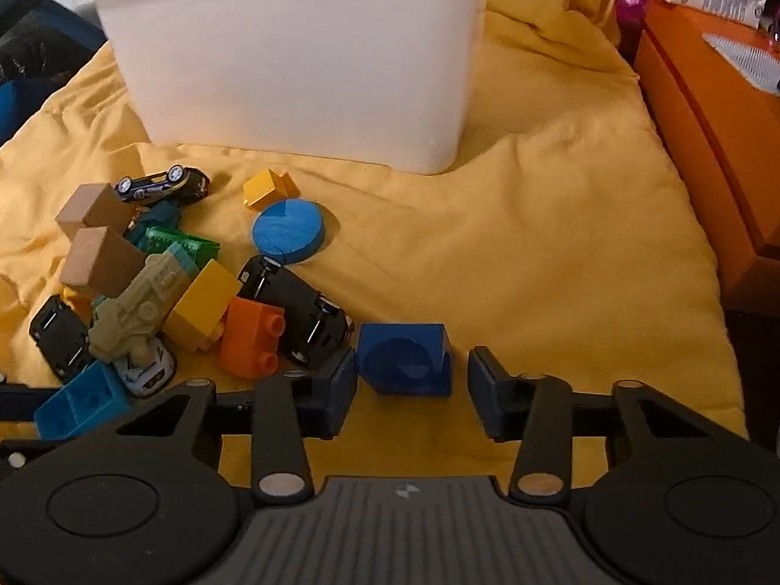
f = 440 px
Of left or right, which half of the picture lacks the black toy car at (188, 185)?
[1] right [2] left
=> 1
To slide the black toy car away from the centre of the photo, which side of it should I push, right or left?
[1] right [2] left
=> 1
